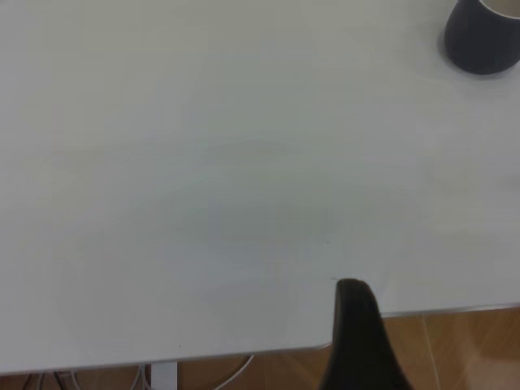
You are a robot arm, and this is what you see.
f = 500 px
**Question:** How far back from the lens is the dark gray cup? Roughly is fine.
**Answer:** 46 centimetres.

